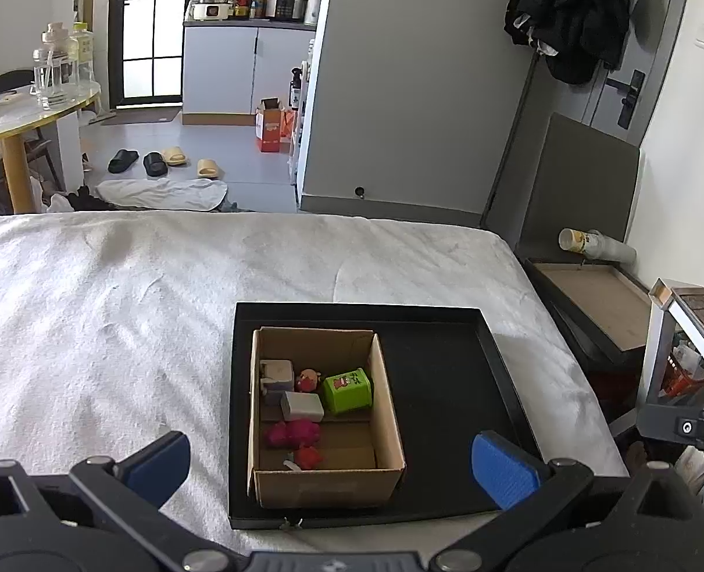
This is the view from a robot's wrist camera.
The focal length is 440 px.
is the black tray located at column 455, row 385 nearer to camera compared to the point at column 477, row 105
Yes
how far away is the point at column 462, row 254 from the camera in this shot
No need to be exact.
Approximately 95 cm
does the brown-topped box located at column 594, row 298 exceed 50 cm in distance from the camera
Yes
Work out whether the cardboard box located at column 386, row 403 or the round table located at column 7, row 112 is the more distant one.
The round table
